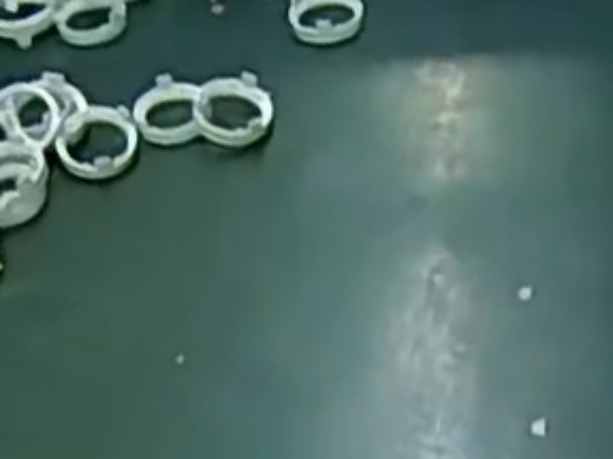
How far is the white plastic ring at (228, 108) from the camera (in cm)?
49.1
